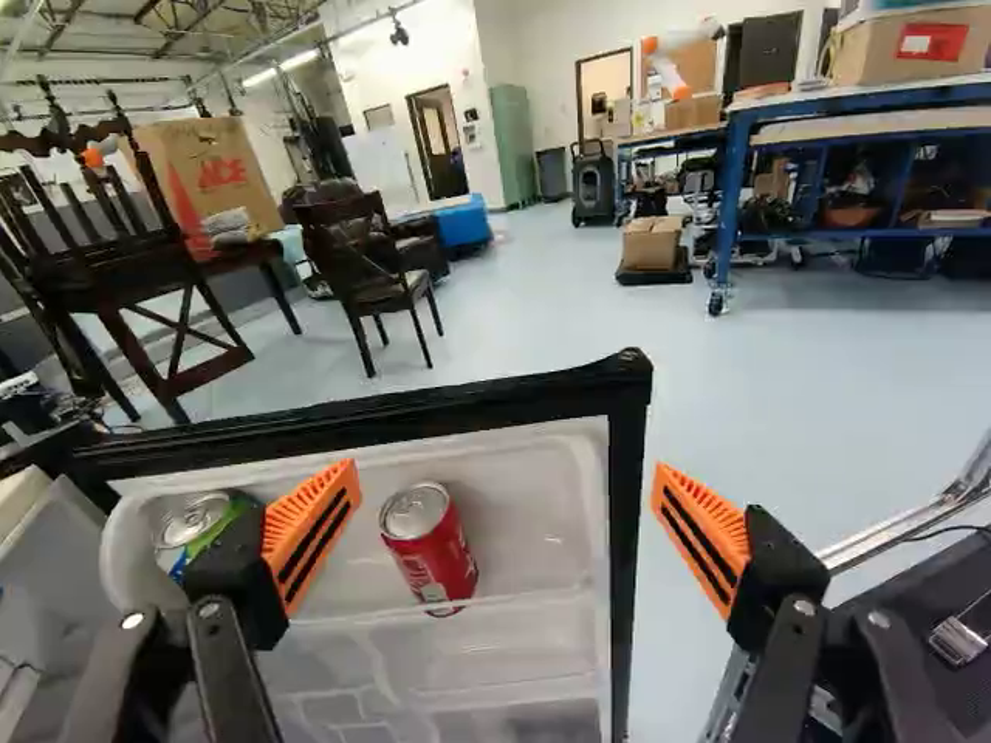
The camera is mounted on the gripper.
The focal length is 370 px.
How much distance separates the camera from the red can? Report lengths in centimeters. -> Approximately 26.9 cm
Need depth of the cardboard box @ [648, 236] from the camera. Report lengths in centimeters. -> Approximately 276.2 cm
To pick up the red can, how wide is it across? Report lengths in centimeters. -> Approximately 5.0 cm
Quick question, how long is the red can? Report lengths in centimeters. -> Approximately 9.1 cm
